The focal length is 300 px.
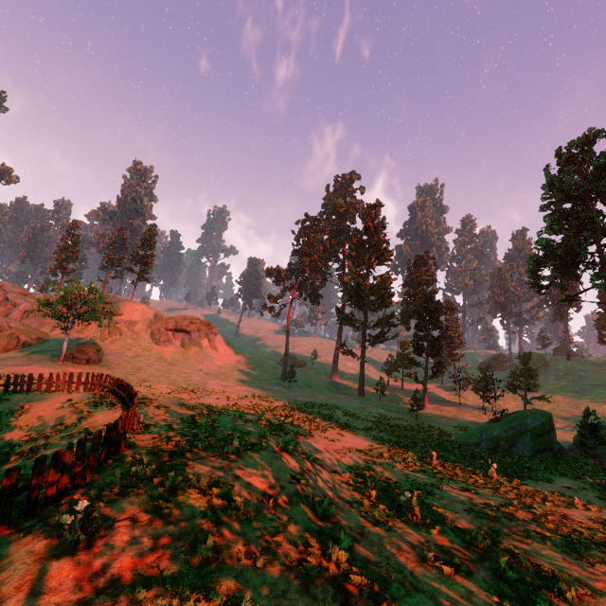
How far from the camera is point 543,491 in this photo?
44.5 ft

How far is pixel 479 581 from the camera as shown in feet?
22.7

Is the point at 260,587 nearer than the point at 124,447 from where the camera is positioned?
Yes

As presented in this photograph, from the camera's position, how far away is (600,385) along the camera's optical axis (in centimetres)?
4966

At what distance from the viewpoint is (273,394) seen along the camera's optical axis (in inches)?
1547

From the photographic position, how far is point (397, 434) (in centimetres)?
2470

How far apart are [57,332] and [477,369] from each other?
83653 millimetres

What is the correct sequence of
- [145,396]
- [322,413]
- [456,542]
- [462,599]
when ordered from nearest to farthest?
[462,599]
[456,542]
[145,396]
[322,413]

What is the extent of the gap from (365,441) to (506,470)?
26.7ft

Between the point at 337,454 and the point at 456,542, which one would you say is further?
the point at 337,454

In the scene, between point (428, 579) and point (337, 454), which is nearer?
point (428, 579)

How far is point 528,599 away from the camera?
249 inches

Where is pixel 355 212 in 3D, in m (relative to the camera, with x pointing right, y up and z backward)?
(10.54, 18.14, -60.78)

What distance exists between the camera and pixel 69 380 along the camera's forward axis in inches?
797

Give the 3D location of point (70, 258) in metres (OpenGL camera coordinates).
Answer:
(-49.10, 9.50, -64.00)

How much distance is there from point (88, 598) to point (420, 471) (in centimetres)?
1434

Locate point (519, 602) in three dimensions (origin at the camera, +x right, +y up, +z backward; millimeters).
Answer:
(4521, -6263, -6332)

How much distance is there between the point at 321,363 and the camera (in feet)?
231

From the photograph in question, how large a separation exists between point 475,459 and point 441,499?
8.64m

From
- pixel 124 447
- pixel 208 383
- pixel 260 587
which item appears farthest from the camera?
pixel 208 383

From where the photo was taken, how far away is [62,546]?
5.71 metres

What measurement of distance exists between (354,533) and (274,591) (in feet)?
10.9

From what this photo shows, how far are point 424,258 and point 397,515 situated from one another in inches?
1876
